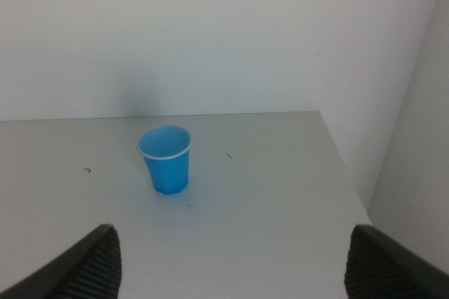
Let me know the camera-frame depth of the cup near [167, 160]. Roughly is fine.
0.47 m
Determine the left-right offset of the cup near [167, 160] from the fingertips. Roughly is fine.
Left 0.07 m
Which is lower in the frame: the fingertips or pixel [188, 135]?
The fingertips
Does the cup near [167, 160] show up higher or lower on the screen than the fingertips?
Higher
